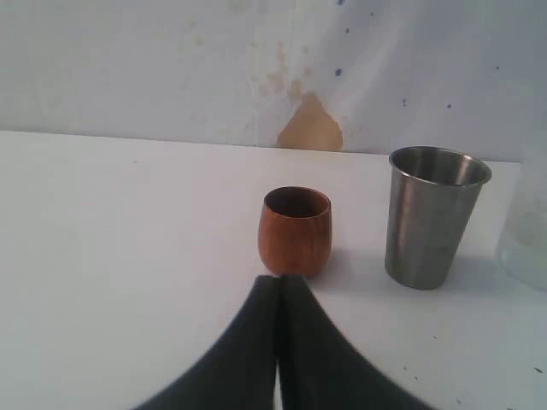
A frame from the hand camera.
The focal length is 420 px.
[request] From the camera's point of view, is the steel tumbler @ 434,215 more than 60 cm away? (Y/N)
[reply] N
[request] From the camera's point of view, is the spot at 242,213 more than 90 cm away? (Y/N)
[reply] N
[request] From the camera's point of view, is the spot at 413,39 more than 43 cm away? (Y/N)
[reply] Y
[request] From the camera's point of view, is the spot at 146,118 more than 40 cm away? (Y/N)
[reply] Y
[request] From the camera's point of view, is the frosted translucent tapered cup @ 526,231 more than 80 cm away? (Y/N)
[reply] N
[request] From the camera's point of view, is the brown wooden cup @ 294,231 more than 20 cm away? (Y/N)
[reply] Y
